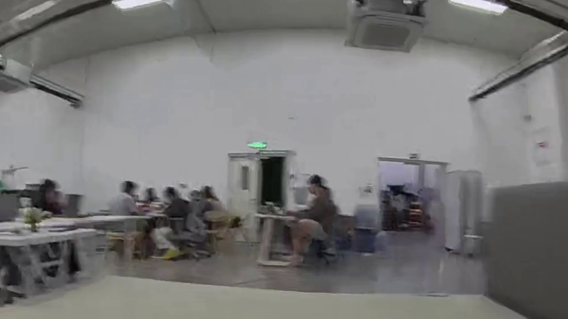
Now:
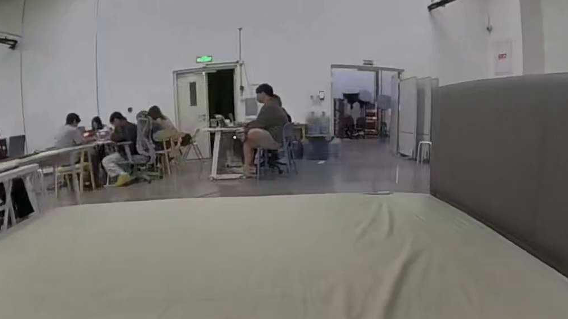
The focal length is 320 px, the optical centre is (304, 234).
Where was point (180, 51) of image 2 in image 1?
[233, 133]
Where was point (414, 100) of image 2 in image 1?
[459, 193]
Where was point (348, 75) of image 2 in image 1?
[394, 168]
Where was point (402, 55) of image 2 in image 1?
[445, 147]
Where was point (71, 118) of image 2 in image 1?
[127, 185]
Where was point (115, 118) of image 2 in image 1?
[169, 193]
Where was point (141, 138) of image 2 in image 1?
[193, 216]
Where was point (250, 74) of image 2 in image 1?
[301, 163]
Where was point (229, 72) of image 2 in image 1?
[280, 159]
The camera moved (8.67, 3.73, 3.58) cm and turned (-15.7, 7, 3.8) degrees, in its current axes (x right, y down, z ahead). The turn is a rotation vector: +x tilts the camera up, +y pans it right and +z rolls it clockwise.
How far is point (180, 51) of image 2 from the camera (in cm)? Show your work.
Same point in image 1: (233, 133)
Lens distortion: too large to triangulate
Depth by eye ≈ 600.1 cm
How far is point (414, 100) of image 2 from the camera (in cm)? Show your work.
Same point in image 1: (459, 193)
Lens distortion: too large to triangulate
Depth by eye ≈ 609.2 cm
